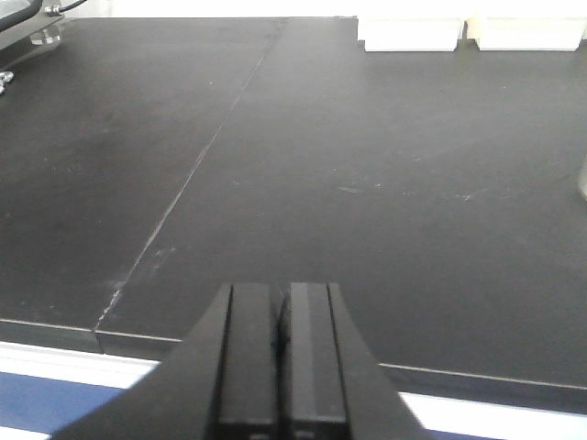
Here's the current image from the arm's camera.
[request] The spot at pixel 105,38 from the spot at pixel 301,289, distance in meters? A rough figure will do.
[reply] 0.88
[request] i need the depth for the spot at pixel 130,133
Use meters. A rough figure will do.
[reply] 0.50
[request] The spot at pixel 105,38 is how far from the camera in meters? A rough figure will do.
[reply] 0.85
[request] Along the viewing direction, how far away is the spot at pixel 212,65 in meters? A rough figure will do.
[reply] 0.68
[request] In terms of distance to the camera, which is greater: the spot at pixel 549,204 or the spot at pixel 301,289?
[reply] spot at pixel 549,204
[request] Depth reading at the spot at pixel 160,327 in meters? A rough figure will do.
[reply] 0.28
[request] Say the depth of the spot at pixel 579,300. Use meters. A rough figure will do.
[reply] 0.28
